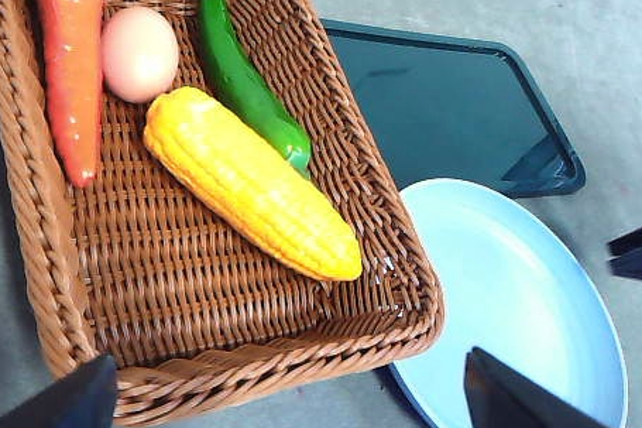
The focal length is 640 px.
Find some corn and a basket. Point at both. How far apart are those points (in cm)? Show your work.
Corn: pixel (208, 149), depth ≈ 31.9 cm
Basket: pixel (138, 277), depth ≈ 31.4 cm
Difference across the image ≈ 7.2 cm
Depth difference = 31.9 - 31.4 = 0.5 cm
Straight-line distance = √(difference across the image² + depth difference²) = √(7.2² + 0.5²) = 7.2 cm
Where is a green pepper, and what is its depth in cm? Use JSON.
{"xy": [236, 82], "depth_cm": 37.9}
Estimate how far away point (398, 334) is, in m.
0.31
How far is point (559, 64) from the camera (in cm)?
66.9
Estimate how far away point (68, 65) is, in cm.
31.9
